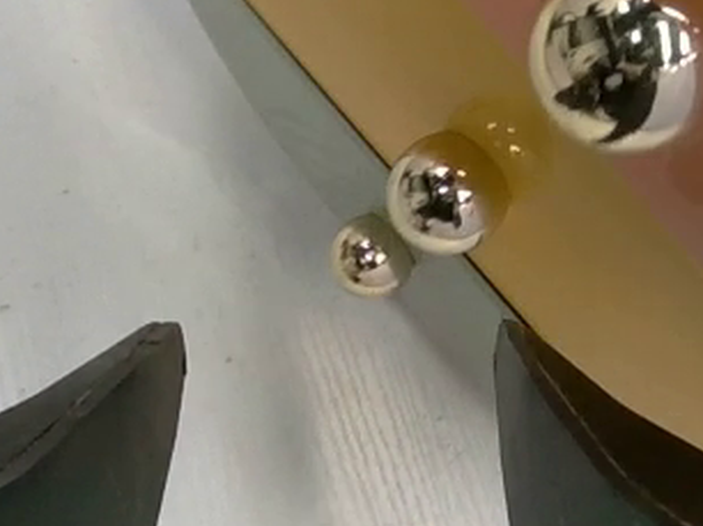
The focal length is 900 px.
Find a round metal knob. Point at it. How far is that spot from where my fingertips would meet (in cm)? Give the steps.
Where the fingertips would meet: at (336, 346), depth ≈ 14.9 cm
Round metal knob: at (371, 260), depth ≈ 23.4 cm
Ahead = object depth − fingertip depth = 23.4 − 14.9 = 8.5 cm
Right of the fingertips ≈ 0.5 cm
Down from the fingertips ≈ -1.3 cm
Total distance = √(ahead² + right² + down²) = √(8.5² + 0.5² + (-1.3)²) = 8.6 cm
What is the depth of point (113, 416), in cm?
11.1
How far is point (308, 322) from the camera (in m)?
0.295
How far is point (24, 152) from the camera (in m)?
0.290
